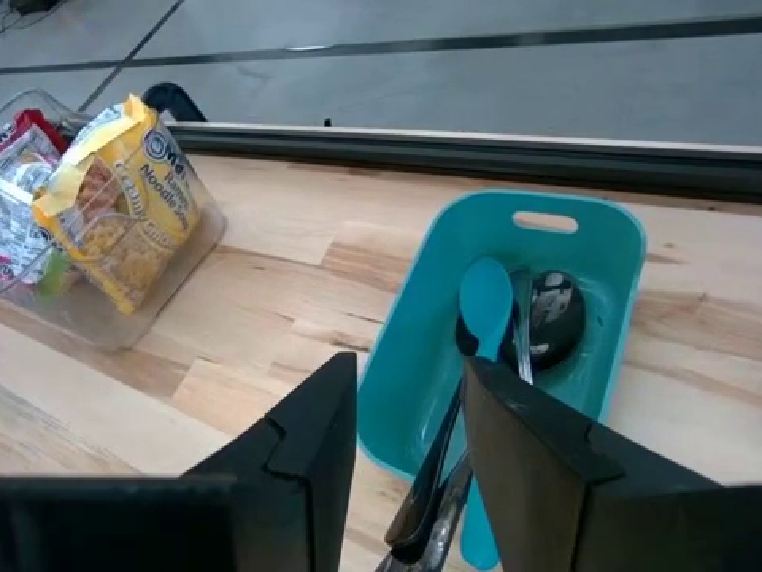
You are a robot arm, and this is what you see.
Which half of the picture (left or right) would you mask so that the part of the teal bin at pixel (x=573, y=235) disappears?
right

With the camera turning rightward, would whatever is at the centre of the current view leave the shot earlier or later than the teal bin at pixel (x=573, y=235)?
earlier

